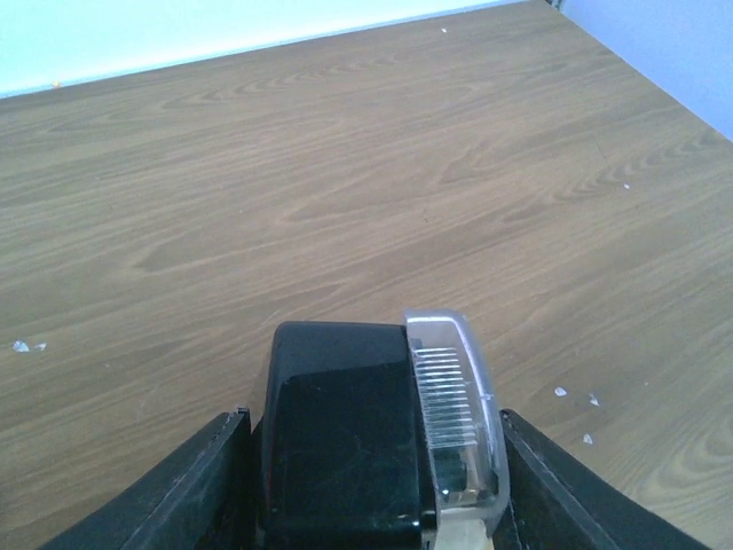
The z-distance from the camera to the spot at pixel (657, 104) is 18.9 in.
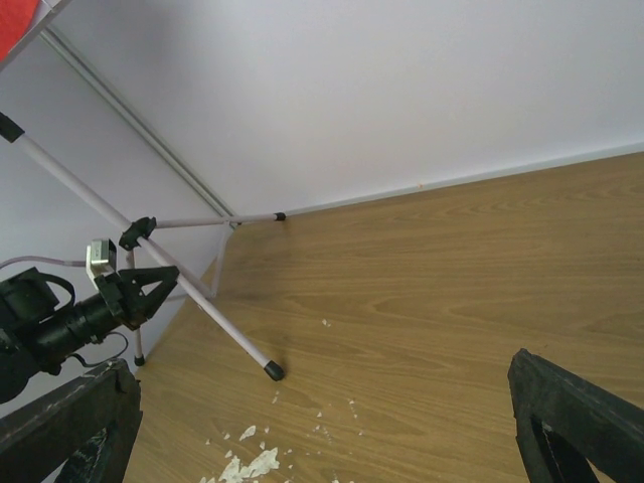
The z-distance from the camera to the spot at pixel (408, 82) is 21.5 in.
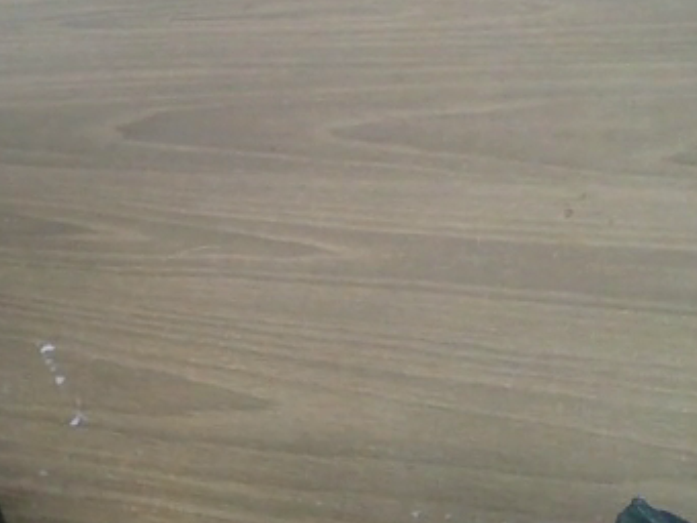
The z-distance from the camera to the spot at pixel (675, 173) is 12.5 in.
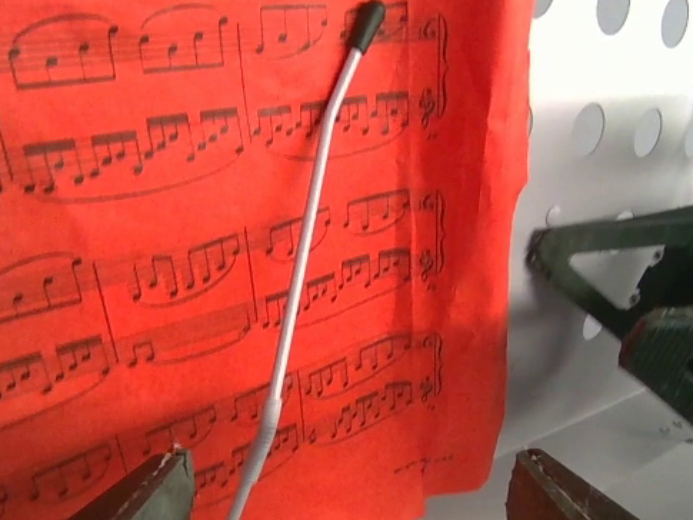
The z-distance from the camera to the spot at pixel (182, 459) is 3.5 in.
